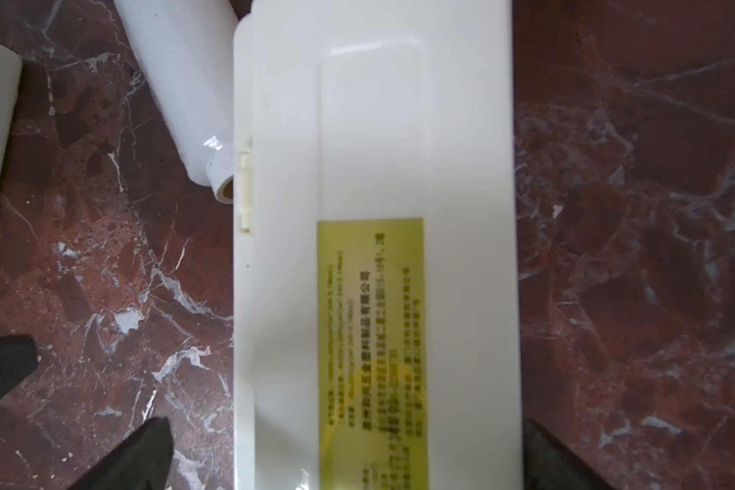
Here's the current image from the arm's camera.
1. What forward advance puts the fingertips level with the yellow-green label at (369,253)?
Roughly 20 mm
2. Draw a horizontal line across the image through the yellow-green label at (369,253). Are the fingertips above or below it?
Below
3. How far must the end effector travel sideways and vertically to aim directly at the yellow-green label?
8 mm to the right, 42 mm up
